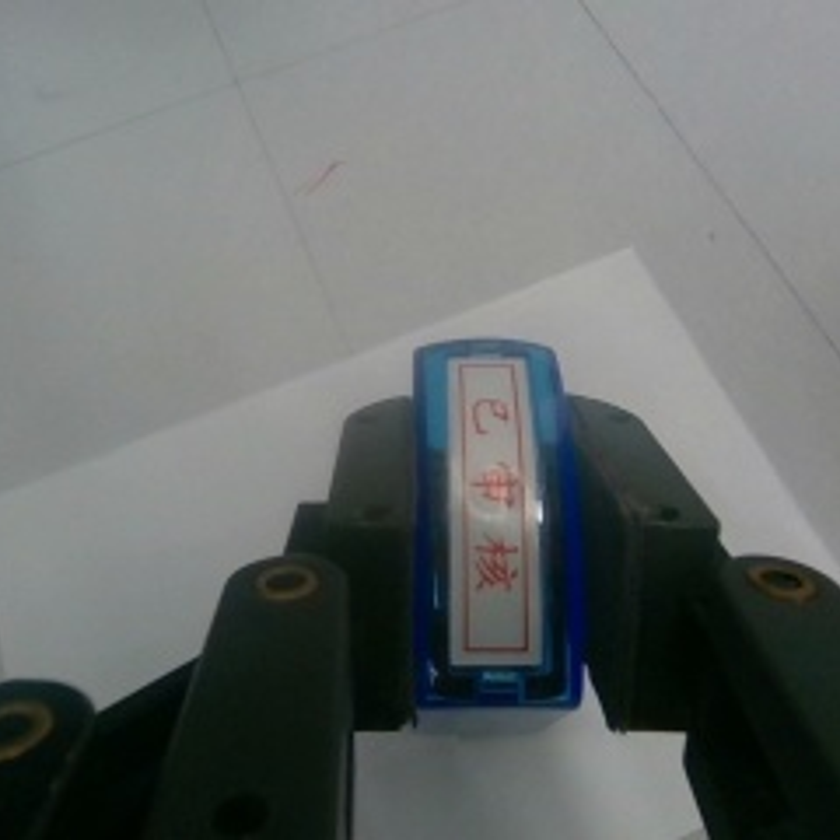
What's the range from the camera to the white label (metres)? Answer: 0.083 metres
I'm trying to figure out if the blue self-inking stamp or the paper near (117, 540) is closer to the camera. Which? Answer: the blue self-inking stamp
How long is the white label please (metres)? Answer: 0.034 metres
